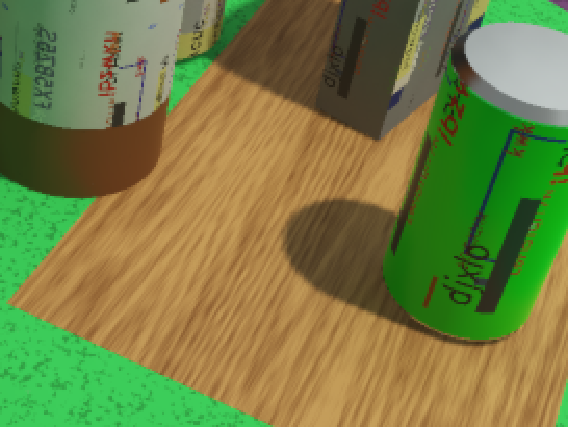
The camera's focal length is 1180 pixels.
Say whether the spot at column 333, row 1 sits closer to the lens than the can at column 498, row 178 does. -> No
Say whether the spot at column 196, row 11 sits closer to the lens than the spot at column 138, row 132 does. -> No
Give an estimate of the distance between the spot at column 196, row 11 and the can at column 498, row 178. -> Looks like 8.5 inches.
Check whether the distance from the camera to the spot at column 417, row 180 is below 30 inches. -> Yes
